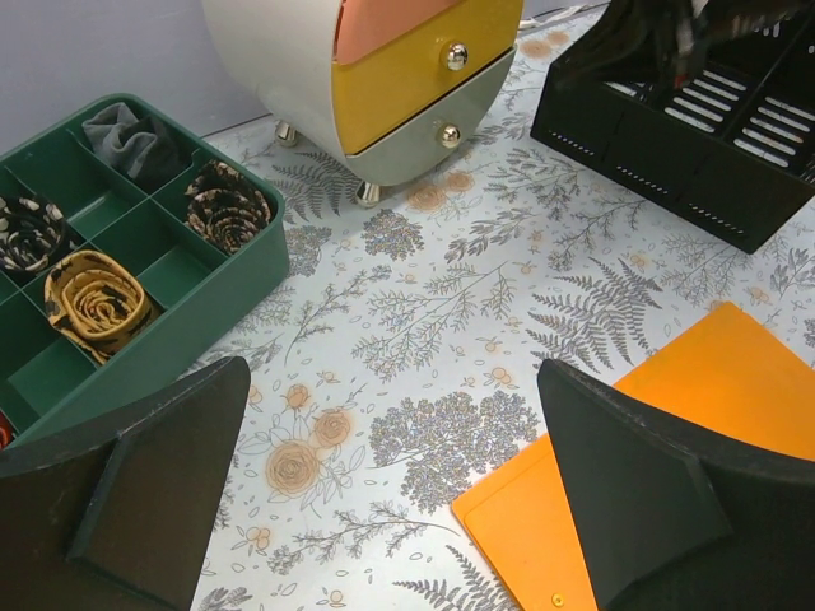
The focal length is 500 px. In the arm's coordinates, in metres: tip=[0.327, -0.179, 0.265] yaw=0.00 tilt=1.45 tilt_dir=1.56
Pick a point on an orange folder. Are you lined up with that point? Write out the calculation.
Orange folder: at (726, 376)
Going straight down, the gripper lands at: (388, 519)
Gap right in the picture ~ 0.276 m
Gap up in the picture ~ 0.107 m
Picture right, in the arm's axes = (cos(yaw), sin(yaw)) = (cos(0.00), sin(0.00)) = (1.000, 0.000)
Picture up, in the arm's axes = (-sin(yaw), cos(yaw)) = (0.000, 1.000)
Move = gap right * picture right + gap up * picture up = 0.276 * (1.000, 0.000) + 0.107 * (0.000, 1.000) = (0.276, 0.107) m
New position = tip + move = (0.327, -0.179) + (0.276, 0.107) = (0.603, -0.072) m
Distance to move = sqrt(0.276**2 + 0.107**2) = 0.296 m
Lined up (within 0.02 m)? 0.296 >= 0.02, so no
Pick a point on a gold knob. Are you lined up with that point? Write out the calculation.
Gold knob: at (456, 54)
Going straight down, the gripper lands at: (388, 519)
Gap right in the picture ~ 0.051 m
Gap up in the picture ~ 0.324 m
Picture right, in the arm's axes = (cos(yaw), sin(yaw)) = (cos(0.00), sin(0.00)) = (1.000, 0.000)
Picture up, in the arm's axes = (-sin(yaw), cos(yaw)) = (0.000, 1.000)
Move = gap right * picture right + gap up * picture up = 0.051 * (1.000, 0.000) + 0.324 * (0.000, 1.000) = (0.051, 0.324) m
New position = tip + move = (0.327, -0.179) + (0.051, 0.324) = (0.378, 0.145) m
Distance to move = sqrt(0.051**2 + 0.324**2) = 0.328 m
Lined up (within 0.02 m)? 0.328 >= 0.02, so no
